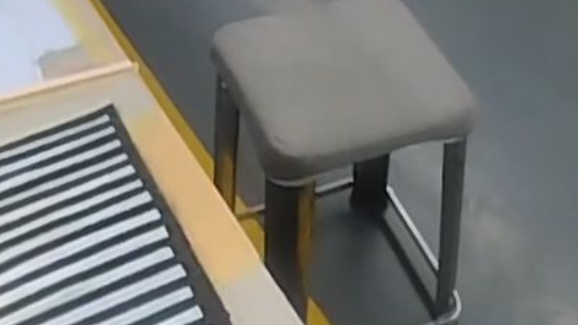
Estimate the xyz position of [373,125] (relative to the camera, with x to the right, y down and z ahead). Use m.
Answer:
(0.109, -0.047, 1.048)

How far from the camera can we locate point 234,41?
3.626 ft

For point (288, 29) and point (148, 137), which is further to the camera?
point (288, 29)

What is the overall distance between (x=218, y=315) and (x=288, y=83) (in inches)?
20.78

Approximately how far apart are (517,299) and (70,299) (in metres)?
1.064

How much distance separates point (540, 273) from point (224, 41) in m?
0.810

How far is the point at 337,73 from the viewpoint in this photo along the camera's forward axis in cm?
109.2

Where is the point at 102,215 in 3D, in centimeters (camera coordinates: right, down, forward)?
(-14.4, 4.1, 65.0)

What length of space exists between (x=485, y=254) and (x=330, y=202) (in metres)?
0.305

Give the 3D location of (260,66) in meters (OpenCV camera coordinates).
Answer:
(-0.037, -0.128, 1.093)

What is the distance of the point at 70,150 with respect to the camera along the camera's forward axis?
0.702m

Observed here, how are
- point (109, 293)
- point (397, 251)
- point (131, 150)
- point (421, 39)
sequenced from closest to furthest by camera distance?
point (109, 293) < point (131, 150) < point (421, 39) < point (397, 251)

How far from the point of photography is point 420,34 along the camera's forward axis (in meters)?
1.133

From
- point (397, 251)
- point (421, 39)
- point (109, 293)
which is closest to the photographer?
point (109, 293)

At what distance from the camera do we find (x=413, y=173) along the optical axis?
62.49 inches

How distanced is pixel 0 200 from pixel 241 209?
0.874 m

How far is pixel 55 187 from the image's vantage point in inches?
26.65

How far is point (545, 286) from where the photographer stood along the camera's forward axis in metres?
1.530

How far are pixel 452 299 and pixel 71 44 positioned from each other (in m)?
0.838

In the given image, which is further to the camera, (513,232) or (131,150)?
(513,232)

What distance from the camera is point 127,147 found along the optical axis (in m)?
0.699

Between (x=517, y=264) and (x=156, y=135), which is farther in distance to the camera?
(x=517, y=264)

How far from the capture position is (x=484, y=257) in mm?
1499
